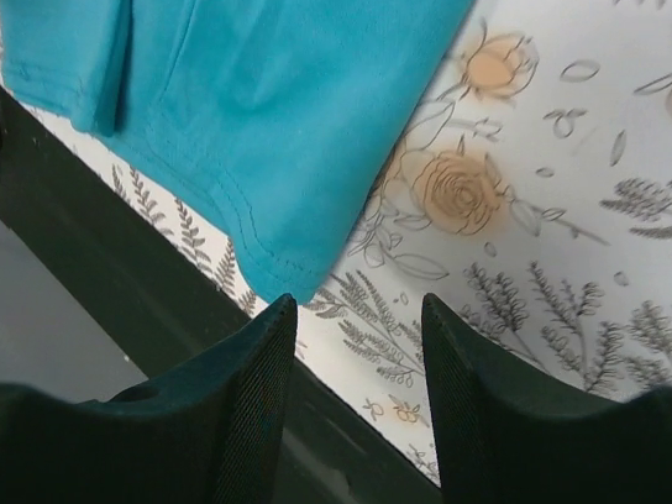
Distance from the fingertips to the teal cloth at (256,74): 9 cm.
